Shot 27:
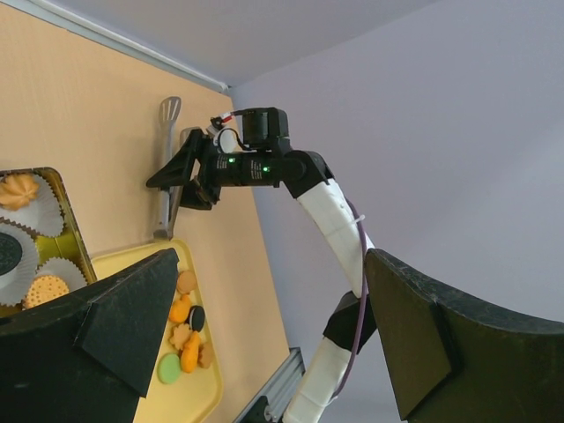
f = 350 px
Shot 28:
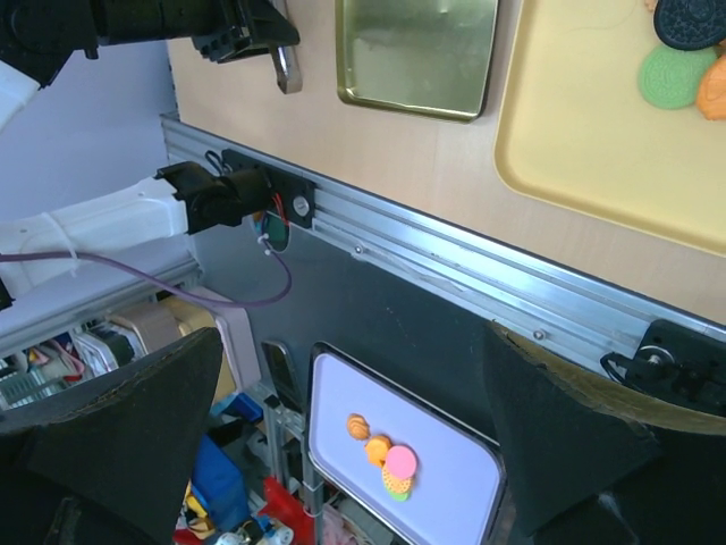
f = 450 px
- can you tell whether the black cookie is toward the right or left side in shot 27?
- left
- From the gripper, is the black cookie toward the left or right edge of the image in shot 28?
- right
